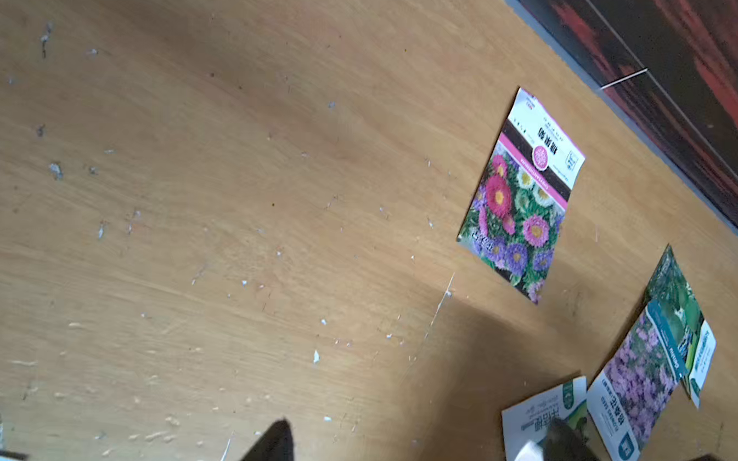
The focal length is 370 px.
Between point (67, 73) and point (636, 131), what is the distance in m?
0.58

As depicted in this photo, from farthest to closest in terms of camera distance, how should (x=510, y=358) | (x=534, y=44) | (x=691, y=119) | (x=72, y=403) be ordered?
(x=691, y=119) → (x=534, y=44) → (x=510, y=358) → (x=72, y=403)

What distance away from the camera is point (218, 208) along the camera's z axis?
23.4 cm

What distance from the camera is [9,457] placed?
0.19 metres

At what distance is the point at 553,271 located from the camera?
0.36 metres

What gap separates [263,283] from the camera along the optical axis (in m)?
0.24

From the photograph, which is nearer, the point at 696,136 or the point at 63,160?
the point at 63,160

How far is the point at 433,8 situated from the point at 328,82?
130 mm

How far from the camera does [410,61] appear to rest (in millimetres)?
306

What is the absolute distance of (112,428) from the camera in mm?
204

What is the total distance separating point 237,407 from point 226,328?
4.4 centimetres

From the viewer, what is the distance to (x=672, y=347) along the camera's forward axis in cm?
42.5

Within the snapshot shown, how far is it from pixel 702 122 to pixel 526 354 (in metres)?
0.39

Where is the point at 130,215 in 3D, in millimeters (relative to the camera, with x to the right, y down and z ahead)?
(-127, -8, 216)

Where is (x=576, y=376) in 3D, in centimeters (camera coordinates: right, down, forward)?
(21.5, 14.1, 35.9)

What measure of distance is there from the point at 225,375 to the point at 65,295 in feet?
0.28

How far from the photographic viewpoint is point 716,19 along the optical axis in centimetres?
32.2

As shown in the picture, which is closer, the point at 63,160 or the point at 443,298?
the point at 63,160

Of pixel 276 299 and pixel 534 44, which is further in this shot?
pixel 534 44

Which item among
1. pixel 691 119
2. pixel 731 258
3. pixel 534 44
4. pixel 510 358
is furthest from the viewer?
pixel 731 258

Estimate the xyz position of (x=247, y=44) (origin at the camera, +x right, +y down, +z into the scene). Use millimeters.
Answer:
(-77, -114, 252)

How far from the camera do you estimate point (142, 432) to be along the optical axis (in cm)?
20.9

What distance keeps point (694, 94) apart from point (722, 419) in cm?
44.1
